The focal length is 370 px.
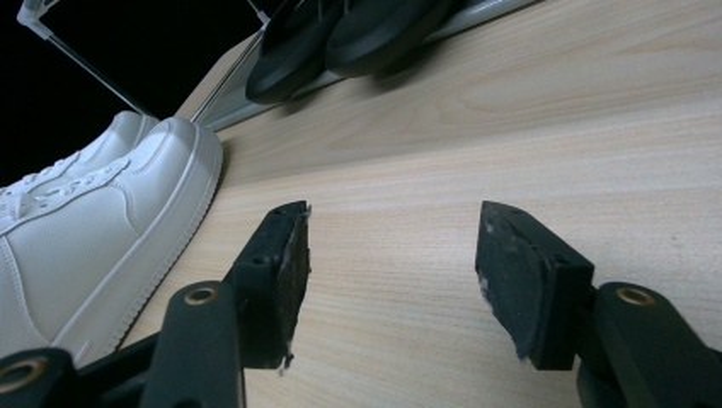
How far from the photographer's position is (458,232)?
0.144m

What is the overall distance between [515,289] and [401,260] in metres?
0.074

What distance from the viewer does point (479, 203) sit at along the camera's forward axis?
0.480 feet

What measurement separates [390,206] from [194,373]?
13.2cm

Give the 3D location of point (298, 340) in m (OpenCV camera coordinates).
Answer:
(-0.026, 0.059, 0.160)

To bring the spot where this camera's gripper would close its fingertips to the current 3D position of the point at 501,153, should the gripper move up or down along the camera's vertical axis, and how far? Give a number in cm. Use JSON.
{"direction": "up", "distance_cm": 3.0}

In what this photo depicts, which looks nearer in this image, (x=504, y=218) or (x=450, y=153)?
(x=504, y=218)

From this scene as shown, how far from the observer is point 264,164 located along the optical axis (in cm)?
29.1

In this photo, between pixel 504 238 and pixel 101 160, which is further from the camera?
pixel 101 160

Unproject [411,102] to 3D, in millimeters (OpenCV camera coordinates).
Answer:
(30, -61, 218)

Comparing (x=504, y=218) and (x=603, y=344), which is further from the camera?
(x=504, y=218)

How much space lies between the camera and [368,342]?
0.139 metres

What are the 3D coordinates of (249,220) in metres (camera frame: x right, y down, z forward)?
(-0.075, 0.010, 0.251)

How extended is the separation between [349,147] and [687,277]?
17.1 cm

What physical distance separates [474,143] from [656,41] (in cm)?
7.6

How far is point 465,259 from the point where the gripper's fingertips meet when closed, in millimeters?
39

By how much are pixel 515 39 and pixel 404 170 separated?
9.3 cm

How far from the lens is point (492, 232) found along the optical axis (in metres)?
0.092

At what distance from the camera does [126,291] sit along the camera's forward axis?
257 millimetres

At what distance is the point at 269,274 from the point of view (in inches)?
2.83

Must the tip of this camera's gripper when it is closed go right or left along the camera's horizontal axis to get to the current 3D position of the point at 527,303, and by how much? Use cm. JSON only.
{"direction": "right", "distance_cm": 2.5}

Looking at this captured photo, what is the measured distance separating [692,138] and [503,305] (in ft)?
0.280

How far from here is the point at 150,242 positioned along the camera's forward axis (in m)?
0.269

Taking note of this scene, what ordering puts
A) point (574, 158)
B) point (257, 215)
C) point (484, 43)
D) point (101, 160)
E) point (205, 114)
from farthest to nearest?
1. point (205, 114)
2. point (101, 160)
3. point (257, 215)
4. point (484, 43)
5. point (574, 158)

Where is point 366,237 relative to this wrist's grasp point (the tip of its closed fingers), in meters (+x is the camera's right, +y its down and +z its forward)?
(-0.006, 0.007, 0.061)

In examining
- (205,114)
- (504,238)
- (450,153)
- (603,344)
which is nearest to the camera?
(603,344)

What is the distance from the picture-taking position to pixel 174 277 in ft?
0.880
